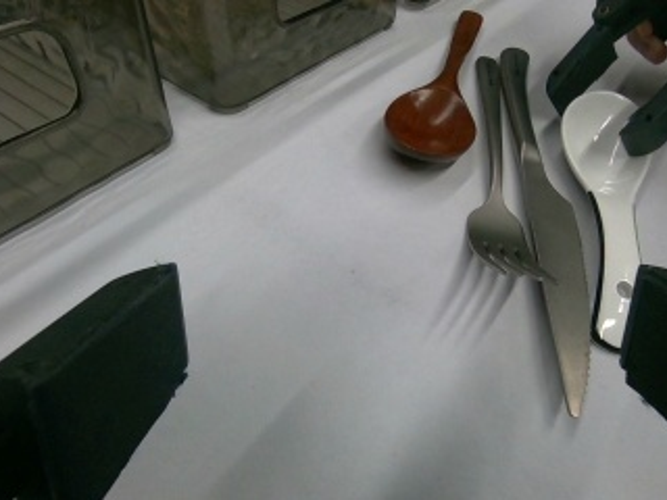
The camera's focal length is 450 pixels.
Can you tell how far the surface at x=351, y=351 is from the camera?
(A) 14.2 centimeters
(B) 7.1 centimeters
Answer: A
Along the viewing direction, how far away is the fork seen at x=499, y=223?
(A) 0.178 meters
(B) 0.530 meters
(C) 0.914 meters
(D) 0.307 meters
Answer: A
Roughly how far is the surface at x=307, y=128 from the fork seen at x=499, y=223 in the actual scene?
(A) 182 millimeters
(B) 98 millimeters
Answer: B
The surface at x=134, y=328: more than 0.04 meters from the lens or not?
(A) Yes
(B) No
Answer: A
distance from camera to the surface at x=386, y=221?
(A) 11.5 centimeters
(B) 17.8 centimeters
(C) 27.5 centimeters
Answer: B
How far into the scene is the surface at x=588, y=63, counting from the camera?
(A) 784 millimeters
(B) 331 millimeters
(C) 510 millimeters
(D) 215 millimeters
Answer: D
